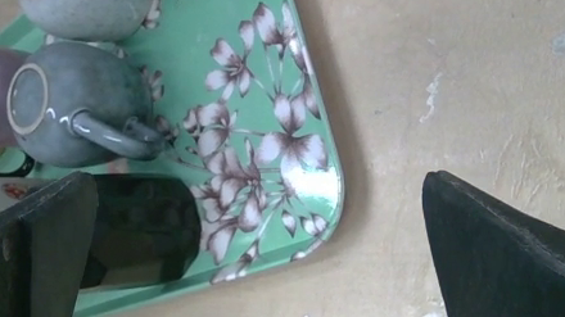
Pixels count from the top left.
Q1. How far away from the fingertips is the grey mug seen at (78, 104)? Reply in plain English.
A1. Estimated at 10.8 in.

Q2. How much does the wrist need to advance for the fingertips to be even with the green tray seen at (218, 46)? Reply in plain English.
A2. About 8.9 in, forward only.

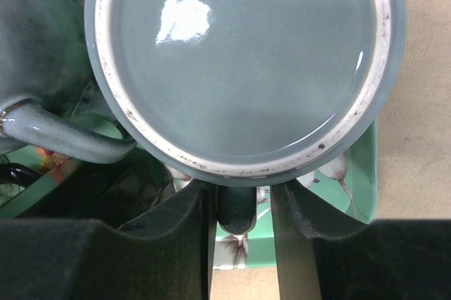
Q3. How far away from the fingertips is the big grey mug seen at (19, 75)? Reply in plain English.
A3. Estimated at 3.9 in.

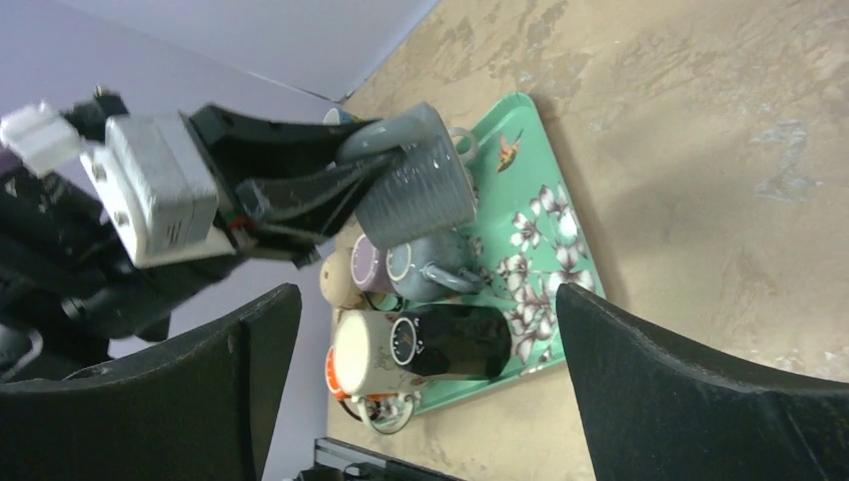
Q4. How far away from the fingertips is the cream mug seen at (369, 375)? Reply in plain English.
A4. Estimated at 14.9 in.

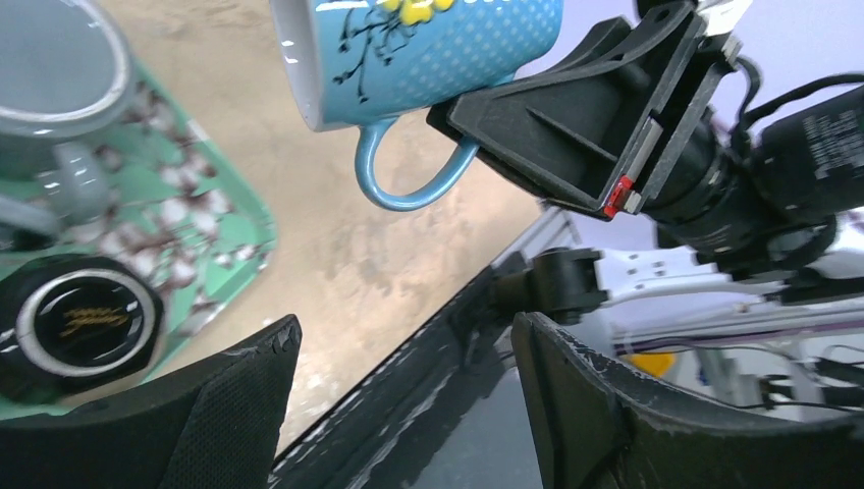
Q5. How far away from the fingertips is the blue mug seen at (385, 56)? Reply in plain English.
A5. Estimated at 3.4 in.

